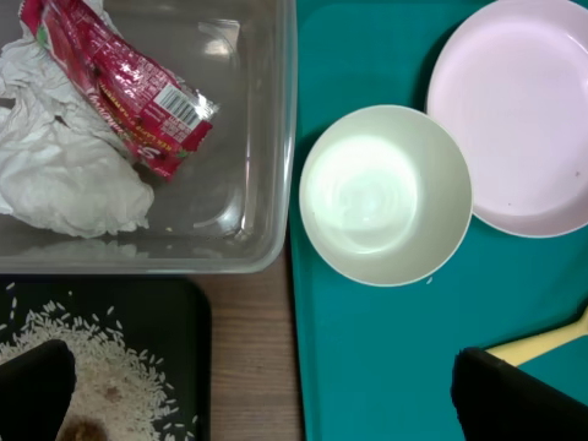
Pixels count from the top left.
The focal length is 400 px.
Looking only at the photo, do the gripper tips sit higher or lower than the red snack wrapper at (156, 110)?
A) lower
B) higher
A
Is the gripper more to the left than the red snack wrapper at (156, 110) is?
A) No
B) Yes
A
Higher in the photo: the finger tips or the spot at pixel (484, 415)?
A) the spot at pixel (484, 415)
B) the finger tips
B
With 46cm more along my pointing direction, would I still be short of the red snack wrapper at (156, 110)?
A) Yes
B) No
B
